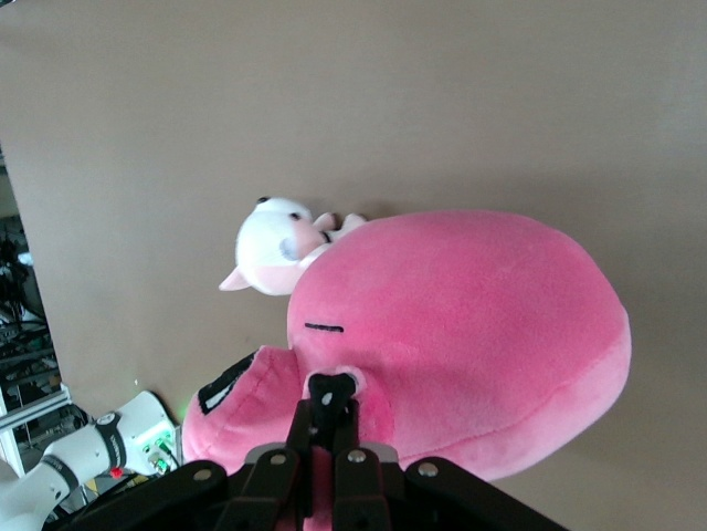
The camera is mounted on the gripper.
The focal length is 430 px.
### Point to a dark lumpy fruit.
not found

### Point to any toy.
(475, 332)

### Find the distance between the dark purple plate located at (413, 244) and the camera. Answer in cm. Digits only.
not in frame

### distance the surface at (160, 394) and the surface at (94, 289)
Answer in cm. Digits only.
35.2

